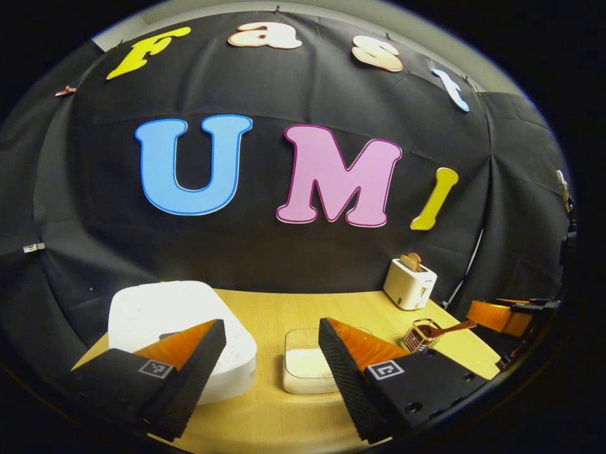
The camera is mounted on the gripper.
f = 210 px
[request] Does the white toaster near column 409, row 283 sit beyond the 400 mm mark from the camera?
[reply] Yes
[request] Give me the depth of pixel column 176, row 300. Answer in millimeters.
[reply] Roughly 348 mm.
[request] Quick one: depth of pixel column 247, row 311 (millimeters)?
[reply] It's roughly 590 mm from the lens.
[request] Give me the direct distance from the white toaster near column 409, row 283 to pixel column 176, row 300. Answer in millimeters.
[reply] roughly 737 mm
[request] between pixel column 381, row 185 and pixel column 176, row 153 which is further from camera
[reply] Pixel column 381, row 185 sits farther back.
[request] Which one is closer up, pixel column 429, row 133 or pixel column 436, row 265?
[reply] Pixel column 429, row 133 is the nearer one.
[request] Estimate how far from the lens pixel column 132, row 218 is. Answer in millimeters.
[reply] 460 mm.
